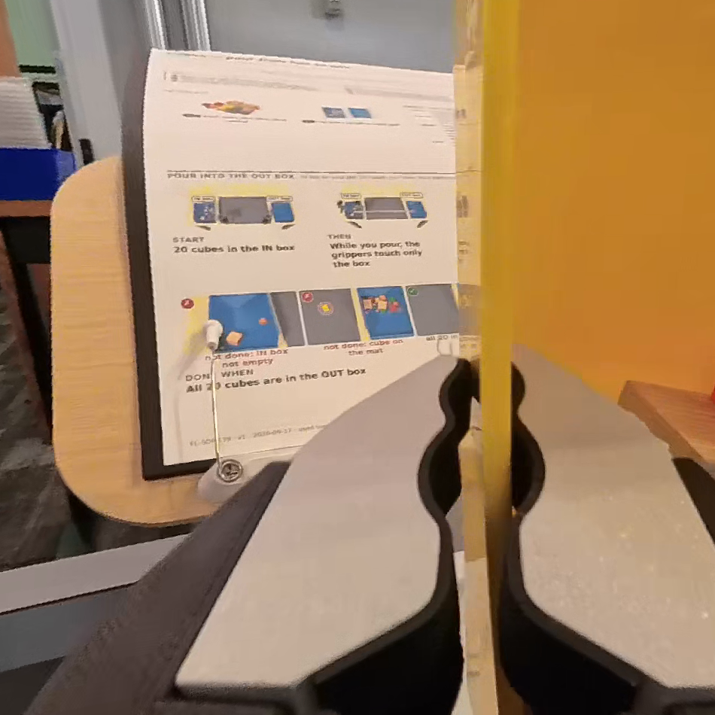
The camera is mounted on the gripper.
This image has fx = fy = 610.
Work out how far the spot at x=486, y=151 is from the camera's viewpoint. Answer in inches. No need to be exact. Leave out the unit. 4
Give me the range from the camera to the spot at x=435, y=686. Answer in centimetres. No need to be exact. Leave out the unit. 7
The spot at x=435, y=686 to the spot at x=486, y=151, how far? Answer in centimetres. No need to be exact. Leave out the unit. 7
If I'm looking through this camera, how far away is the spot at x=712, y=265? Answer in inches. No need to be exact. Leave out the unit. 7
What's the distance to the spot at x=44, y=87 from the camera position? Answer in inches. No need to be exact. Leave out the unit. 167
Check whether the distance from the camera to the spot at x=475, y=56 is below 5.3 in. yes
